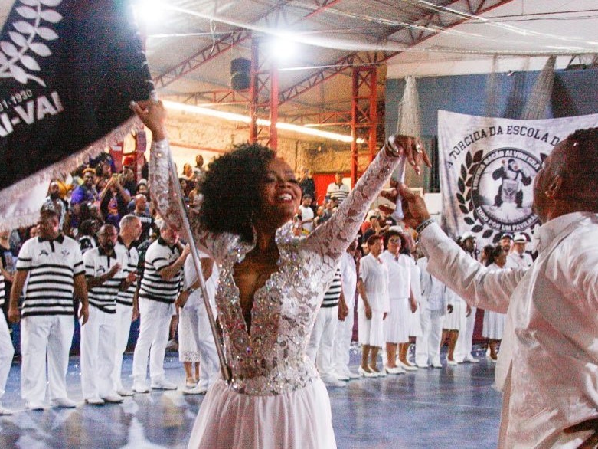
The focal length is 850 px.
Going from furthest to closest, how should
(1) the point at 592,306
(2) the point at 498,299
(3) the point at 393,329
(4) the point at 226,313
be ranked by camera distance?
1. (3) the point at 393,329
2. (4) the point at 226,313
3. (2) the point at 498,299
4. (1) the point at 592,306

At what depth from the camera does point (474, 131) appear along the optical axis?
45.7ft

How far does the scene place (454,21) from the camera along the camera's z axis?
2236cm

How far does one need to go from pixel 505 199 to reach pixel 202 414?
10402mm

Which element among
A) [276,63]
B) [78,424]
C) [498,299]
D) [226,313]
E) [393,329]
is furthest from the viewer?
[276,63]

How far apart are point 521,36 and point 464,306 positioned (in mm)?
9322

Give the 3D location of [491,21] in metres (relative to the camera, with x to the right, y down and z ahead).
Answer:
(4.52, -4.76, 19.96)

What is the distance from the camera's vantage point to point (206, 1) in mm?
19292

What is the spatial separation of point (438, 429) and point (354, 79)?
1949 centimetres

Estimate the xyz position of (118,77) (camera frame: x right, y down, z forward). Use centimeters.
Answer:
(-77, -63, 367)

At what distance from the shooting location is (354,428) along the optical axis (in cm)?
777

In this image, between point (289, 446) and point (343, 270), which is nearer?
point (289, 446)

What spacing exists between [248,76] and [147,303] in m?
14.1

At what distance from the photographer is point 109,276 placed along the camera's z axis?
9634 mm

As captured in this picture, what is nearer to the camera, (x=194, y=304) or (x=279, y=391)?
(x=279, y=391)

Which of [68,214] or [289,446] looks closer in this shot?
[289,446]

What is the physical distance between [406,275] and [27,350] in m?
5.69

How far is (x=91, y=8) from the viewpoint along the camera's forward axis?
362cm

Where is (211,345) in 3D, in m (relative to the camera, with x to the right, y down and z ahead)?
(-1.05, 1.45, 10.25)

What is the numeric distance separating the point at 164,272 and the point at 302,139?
80.4ft

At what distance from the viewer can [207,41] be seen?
909 inches

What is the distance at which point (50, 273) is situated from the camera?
29.2 ft

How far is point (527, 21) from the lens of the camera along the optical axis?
21.3 metres
